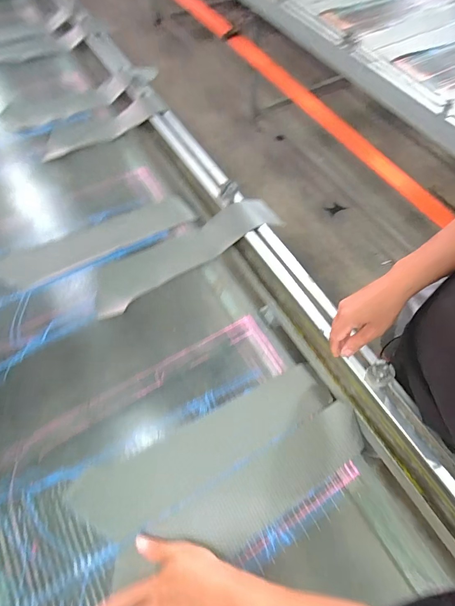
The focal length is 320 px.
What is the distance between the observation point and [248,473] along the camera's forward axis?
49.2 cm

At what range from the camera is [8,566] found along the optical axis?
446mm

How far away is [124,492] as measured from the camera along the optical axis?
0.479 meters

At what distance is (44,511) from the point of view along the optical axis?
0.476 meters

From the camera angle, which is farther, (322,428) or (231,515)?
(322,428)

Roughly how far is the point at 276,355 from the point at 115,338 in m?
0.306

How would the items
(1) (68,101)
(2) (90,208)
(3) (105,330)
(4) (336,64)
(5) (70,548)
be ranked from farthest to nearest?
(4) (336,64), (1) (68,101), (2) (90,208), (3) (105,330), (5) (70,548)

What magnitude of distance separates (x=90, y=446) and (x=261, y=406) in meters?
0.286

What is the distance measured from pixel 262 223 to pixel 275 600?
64.0 centimetres

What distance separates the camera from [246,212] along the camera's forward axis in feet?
2.409

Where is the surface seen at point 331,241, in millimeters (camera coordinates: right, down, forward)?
(570, -333, 1729)

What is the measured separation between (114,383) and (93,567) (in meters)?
0.262

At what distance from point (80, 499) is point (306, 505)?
0.345 metres

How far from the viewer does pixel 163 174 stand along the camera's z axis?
0.818 metres

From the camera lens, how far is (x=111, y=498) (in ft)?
1.564

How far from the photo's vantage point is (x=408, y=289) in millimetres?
429

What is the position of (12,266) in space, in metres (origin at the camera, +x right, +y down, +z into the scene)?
(-0.456, -0.076, 0.701)

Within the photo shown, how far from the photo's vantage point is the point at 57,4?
1195 mm

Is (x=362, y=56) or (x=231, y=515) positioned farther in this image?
(x=362, y=56)

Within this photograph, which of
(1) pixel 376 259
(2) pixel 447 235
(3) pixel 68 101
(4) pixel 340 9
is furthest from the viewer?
(1) pixel 376 259

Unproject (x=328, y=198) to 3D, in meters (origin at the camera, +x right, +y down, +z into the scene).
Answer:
(0.608, -0.625, 1.911)

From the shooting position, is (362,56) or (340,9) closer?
(362,56)

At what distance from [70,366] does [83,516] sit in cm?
24.0
